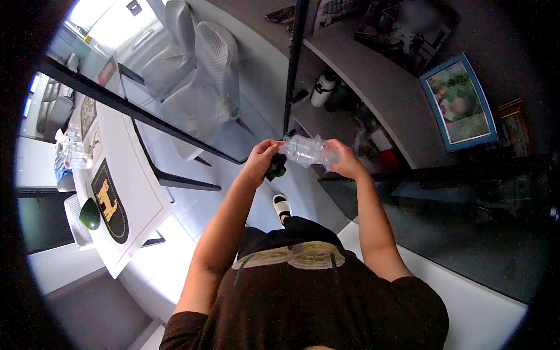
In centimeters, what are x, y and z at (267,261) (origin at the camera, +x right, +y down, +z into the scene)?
(-3.0, 12.0, 23.1)

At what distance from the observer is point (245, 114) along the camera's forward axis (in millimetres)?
1292

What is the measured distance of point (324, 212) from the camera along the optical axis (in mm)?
1377

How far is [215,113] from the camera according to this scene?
3.010 feet

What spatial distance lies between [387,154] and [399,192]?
18.9 centimetres

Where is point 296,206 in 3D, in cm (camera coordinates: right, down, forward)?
(5.5, 22.6, 134.4)

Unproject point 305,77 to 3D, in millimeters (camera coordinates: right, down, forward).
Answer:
(57, -355, 575)

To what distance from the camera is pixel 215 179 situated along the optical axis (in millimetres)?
1376

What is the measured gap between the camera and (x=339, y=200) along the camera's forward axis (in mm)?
1348

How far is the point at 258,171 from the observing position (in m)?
0.377

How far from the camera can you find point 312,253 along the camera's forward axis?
0.245m

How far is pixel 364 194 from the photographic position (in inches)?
16.05

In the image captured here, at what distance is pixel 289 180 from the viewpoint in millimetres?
1342
